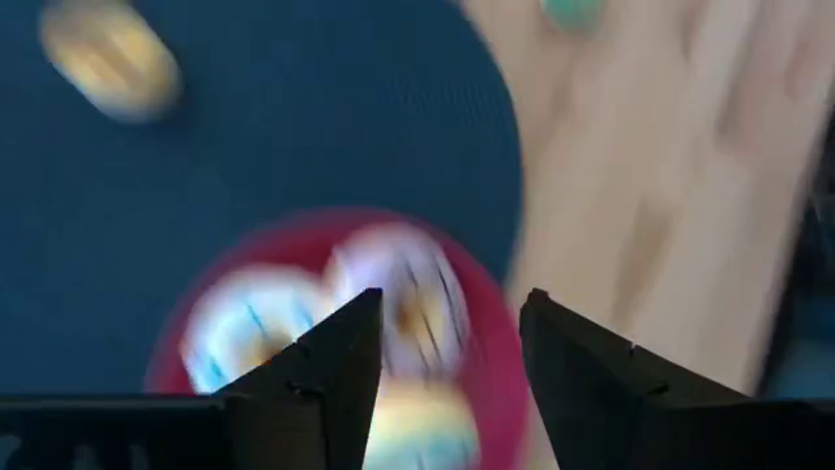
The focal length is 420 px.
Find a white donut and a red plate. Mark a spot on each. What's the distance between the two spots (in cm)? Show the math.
White donut: pixel (262, 306), depth ≈ 23.2 cm
Red plate: pixel (296, 243), depth ≈ 25.3 cm
Difference in the image plane ≈ 3.7 cm
Depth difference = 25.3 - 23.2 = 2.1 cm
Straight-line distance = √(difference in the image plane² + depth difference²) = √(3.7² + 2.1²) = 4.3 cm
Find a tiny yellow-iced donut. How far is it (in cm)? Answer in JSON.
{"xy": [108, 54], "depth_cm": 22.7}
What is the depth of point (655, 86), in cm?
31.8
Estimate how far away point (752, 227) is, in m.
0.328
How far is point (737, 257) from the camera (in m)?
0.321
